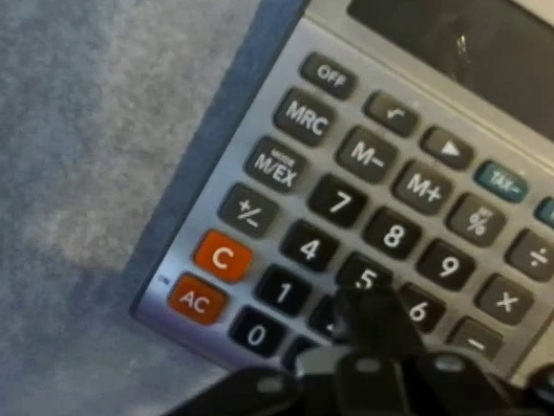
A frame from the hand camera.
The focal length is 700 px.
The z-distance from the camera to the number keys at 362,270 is 19.1 cm.
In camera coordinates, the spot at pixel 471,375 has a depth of 12.4 cm.
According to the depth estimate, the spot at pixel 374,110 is 18.4 cm from the camera.
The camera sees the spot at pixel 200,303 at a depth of 19.1 cm.
